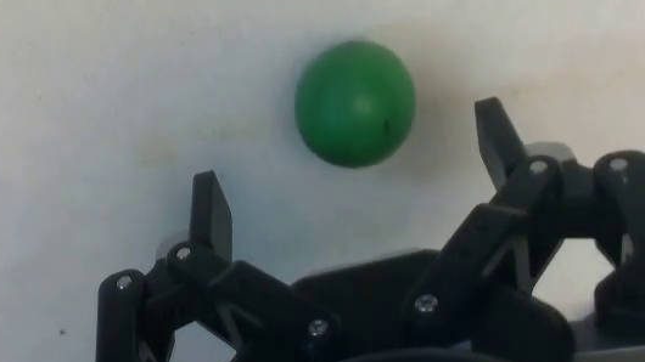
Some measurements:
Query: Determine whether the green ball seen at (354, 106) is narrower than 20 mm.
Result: Nope.
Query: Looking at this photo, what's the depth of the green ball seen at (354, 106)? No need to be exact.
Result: ~0.24 m.
